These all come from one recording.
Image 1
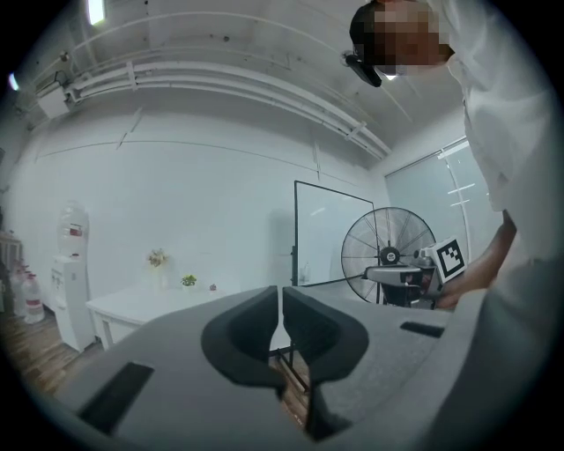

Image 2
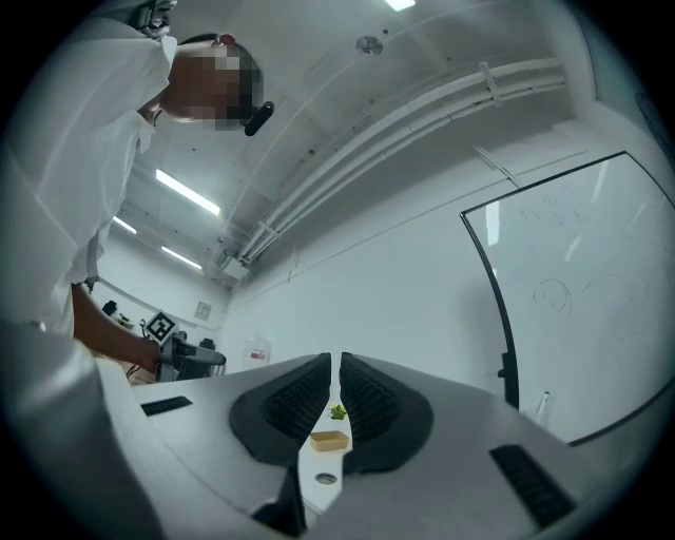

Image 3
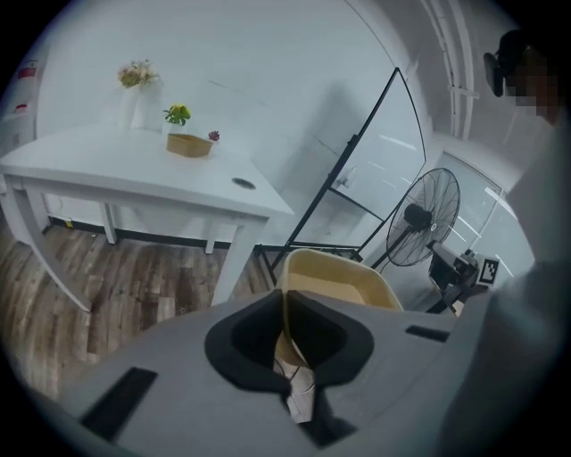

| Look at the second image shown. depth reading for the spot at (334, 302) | 1.37 metres. |
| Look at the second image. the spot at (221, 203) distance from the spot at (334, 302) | 3.32 metres. |
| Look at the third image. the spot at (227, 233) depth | 1.02 metres. |
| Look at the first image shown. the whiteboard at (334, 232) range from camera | 1.23 metres. |
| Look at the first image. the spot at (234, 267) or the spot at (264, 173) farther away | The spot at (264, 173). |
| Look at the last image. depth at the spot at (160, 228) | 0.74 metres. |
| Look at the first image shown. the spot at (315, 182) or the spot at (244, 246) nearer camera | The spot at (244, 246). |
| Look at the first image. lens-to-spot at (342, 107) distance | 1.83 metres. |
